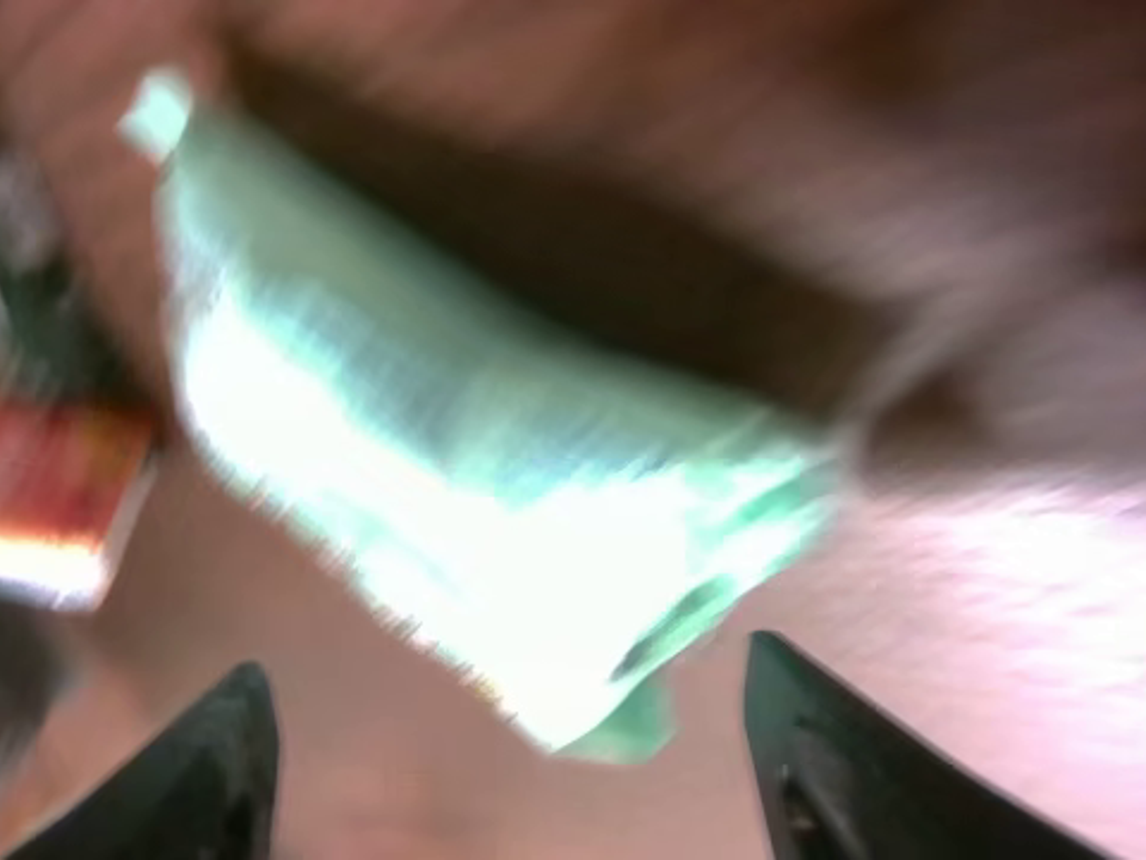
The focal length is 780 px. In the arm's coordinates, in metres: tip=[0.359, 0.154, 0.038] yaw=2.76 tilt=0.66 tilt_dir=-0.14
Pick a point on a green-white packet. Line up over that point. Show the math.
Green-white packet: at (550, 493)
Spot straight below the gripper: (675, 503)
Offset right in the picture: about -0.004 m
Offset up in the picture: about 0.020 m
Picture right, in the arm's axes = (cos(yaw), sin(yaw)) = (cos(2.76), sin(2.76)) = (-0.928, 0.372)
Picture up, in the arm's axes = (-sin(yaw), cos(yaw)) = (-0.372, -0.928)
Move = offset right * picture right + offset up * picture up = -0.004 * (-0.928, 0.372) + 0.020 * (-0.372, -0.928) = (-0.004, -0.020) m
Goal = tip + move = (0.359, 0.154) + (-0.004, -0.020) = (0.355, 0.134) m
Length of the move = sqrt((-0.004)^2 + (-0.020)^2) = 0.02040 m
Lined up before the move (within 0.02 m)? 0.02040 >= 0.02, so no
